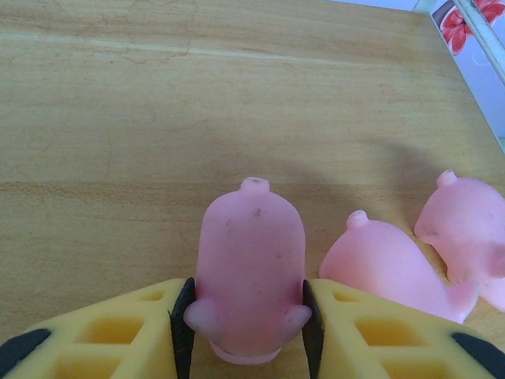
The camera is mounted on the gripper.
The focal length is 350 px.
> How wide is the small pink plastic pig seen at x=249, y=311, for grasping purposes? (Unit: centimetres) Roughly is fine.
3
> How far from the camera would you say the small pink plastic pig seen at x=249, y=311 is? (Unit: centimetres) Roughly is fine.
8
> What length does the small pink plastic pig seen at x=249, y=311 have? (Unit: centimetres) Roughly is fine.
4
